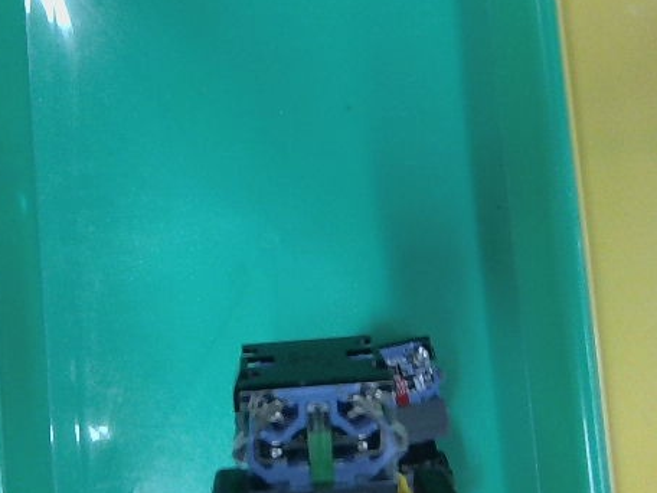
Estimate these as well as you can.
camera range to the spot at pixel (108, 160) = 299 mm
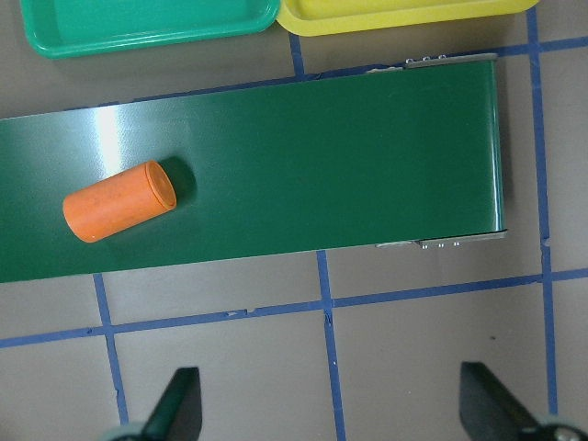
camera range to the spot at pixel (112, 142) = 384 mm
